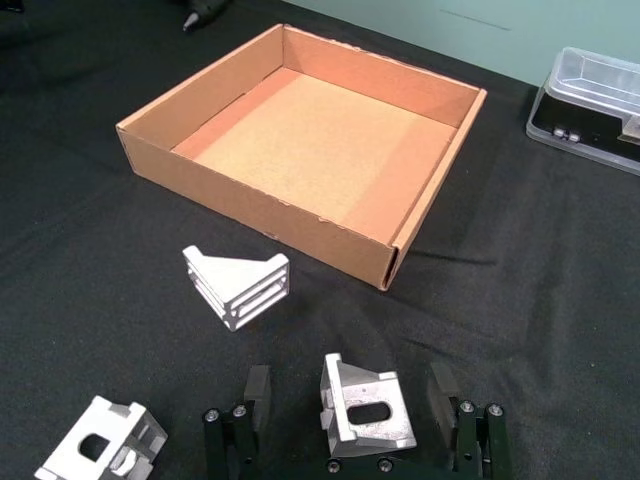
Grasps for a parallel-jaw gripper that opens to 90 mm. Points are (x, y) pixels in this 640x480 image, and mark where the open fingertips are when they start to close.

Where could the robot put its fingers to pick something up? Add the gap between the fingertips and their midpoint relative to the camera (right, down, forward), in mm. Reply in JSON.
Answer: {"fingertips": [[217, 357], [271, 254]], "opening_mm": 69, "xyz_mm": [-40, 33, 217]}

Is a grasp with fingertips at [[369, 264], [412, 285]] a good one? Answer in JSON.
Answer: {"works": false, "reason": "finger_hits_object"}

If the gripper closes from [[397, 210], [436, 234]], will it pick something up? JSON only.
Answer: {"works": true}

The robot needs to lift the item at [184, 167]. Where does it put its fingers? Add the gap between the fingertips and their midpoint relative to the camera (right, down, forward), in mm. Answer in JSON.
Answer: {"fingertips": [[419, 177], [455, 191]], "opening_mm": 28, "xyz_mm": [87, -41, 289]}

